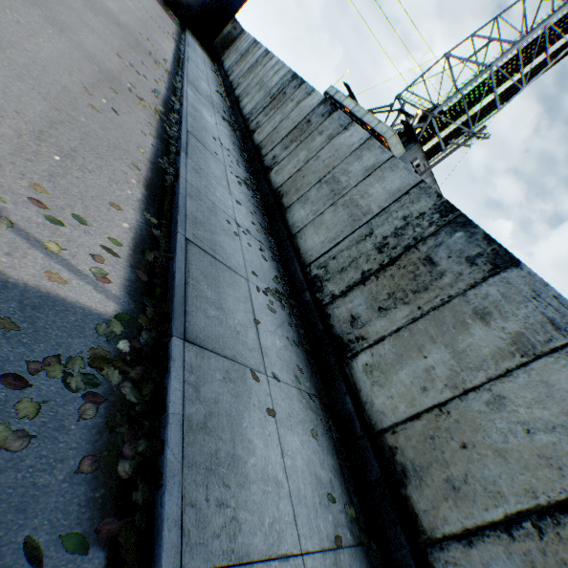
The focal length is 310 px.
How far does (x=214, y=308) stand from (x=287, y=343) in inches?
64.1

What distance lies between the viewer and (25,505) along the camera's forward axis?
167cm

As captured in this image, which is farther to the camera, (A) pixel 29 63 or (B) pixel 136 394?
(A) pixel 29 63

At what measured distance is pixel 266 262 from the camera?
21.9 feet

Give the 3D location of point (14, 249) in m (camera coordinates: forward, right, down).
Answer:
(2.51, -2.24, -0.29)

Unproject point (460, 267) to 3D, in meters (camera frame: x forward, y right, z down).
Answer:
(4.71, 2.68, -0.26)

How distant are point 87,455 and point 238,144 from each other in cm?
1240

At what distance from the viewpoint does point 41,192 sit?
3.10m

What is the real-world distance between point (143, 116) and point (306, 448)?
23.4 feet

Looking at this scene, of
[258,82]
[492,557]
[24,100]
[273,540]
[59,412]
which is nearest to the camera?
[59,412]

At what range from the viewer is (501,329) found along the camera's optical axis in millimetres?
3985

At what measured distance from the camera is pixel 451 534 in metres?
3.34

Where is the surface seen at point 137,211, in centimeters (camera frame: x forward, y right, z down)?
(426, -205, -101)

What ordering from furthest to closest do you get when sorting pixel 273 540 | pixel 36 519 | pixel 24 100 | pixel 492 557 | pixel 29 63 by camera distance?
pixel 29 63 > pixel 24 100 > pixel 492 557 > pixel 273 540 > pixel 36 519

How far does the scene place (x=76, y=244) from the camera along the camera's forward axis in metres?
3.07

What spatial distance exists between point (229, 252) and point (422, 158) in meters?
22.2

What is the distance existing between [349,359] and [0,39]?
22.1 ft

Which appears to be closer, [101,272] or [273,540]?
[273,540]

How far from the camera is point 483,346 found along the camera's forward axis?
158 inches

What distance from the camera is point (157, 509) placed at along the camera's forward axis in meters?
2.10

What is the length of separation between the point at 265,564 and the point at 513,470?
2.76m

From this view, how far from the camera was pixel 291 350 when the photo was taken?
508 cm
